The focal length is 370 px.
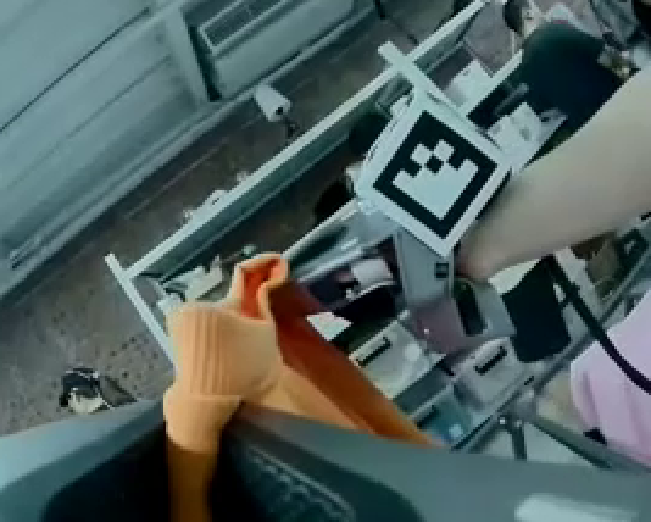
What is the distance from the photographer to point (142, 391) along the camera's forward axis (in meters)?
2.273

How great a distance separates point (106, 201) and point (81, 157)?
0.375 metres

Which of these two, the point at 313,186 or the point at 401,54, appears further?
the point at 313,186

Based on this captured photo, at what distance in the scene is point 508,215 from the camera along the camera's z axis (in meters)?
0.236

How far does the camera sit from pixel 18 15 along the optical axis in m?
0.951

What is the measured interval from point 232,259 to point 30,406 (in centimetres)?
205.3

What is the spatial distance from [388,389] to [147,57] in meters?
2.241

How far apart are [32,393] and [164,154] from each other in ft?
6.929

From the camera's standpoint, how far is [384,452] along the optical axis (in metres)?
0.087

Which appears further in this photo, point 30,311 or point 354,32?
point 354,32

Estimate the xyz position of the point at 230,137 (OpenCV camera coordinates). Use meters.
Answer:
(-0.643, -0.887, 2.496)

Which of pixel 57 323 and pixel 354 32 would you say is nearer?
pixel 57 323

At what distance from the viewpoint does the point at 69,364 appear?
2192 mm

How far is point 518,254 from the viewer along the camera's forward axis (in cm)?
24.8

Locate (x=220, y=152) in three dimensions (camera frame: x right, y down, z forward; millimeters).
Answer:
(-711, -774, 2475)

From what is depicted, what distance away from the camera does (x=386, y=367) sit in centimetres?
175.0

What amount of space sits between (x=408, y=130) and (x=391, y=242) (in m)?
0.066

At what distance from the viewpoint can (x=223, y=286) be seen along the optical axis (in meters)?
1.734

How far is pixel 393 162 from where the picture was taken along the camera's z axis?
20.9cm

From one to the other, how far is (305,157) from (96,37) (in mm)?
1372

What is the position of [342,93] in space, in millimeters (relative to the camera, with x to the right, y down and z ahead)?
(177, -1202, 2621)
